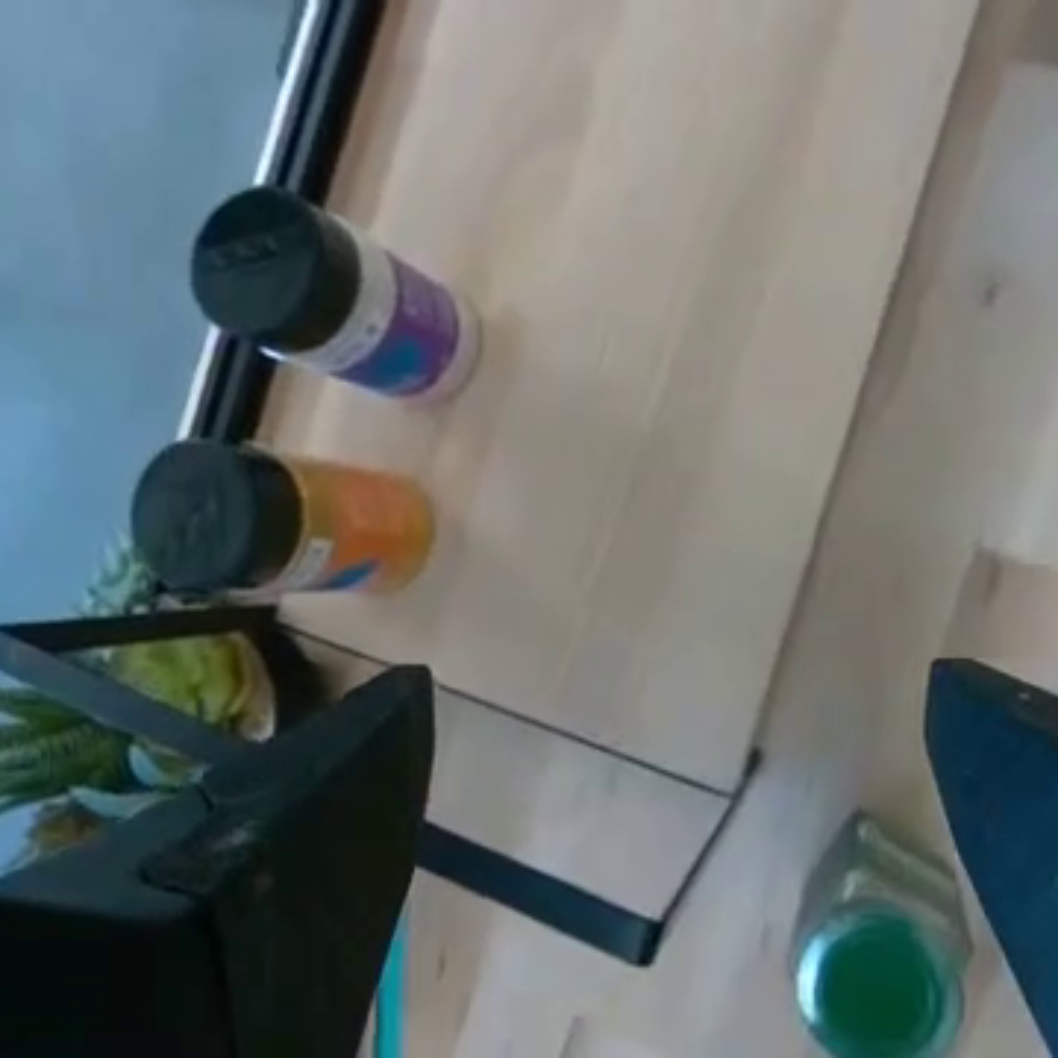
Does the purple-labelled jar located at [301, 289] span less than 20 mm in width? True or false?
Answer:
false
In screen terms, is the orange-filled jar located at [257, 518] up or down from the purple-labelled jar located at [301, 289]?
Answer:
down
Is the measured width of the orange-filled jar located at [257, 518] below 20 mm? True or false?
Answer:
false
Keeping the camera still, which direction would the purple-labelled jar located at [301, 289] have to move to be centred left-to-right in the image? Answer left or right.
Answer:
right
